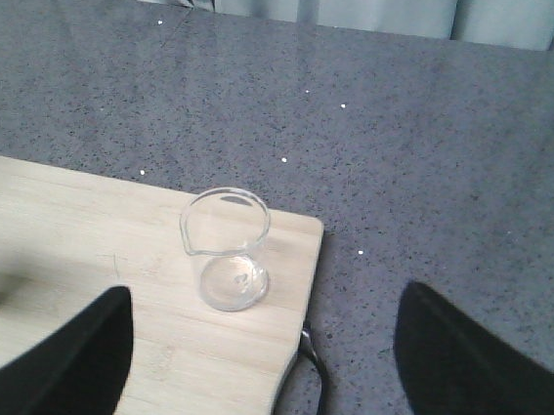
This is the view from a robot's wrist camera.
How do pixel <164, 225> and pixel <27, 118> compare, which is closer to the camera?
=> pixel <164, 225>
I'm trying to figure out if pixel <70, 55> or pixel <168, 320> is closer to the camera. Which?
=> pixel <168, 320>
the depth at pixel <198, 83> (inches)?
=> 19.3
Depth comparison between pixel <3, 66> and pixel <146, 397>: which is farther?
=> pixel <3, 66>
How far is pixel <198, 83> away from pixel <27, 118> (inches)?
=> 6.5
